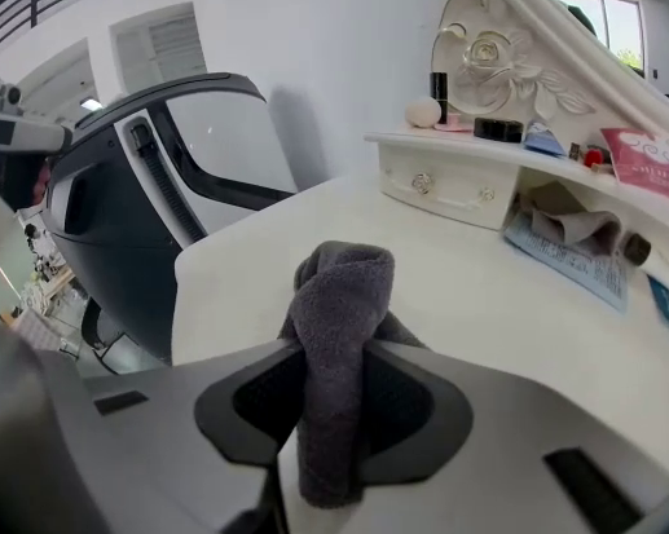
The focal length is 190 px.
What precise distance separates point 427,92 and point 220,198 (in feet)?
1.523

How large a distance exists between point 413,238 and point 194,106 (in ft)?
1.528

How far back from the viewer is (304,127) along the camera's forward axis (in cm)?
53.6

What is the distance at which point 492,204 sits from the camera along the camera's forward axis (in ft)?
0.524

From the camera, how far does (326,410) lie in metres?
0.090

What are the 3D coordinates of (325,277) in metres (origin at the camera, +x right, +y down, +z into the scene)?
(-0.005, 0.005, 0.100)

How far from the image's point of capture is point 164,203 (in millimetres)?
317

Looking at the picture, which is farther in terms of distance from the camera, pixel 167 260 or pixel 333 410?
pixel 167 260

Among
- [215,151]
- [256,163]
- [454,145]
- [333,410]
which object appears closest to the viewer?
[333,410]

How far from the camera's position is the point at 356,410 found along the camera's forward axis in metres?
0.092

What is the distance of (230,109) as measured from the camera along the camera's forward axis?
0.317 m

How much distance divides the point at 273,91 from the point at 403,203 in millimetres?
706

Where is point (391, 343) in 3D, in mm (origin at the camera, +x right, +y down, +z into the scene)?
(29, 39, 95)

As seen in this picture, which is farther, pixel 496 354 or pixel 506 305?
pixel 506 305

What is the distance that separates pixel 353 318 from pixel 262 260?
0.148m

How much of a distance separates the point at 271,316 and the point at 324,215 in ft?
0.515

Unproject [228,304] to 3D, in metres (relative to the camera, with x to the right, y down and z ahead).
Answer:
(-0.098, 0.036, 0.169)

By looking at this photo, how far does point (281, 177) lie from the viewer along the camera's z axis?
48.7cm

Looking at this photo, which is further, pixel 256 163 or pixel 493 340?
pixel 256 163

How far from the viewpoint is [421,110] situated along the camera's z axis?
0.189 meters

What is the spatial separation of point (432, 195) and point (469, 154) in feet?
0.225

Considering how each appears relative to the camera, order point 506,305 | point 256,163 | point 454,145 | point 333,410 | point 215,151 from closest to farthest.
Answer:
point 333,410
point 506,305
point 454,145
point 215,151
point 256,163

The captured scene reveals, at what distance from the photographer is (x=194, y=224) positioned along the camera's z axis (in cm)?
37.3
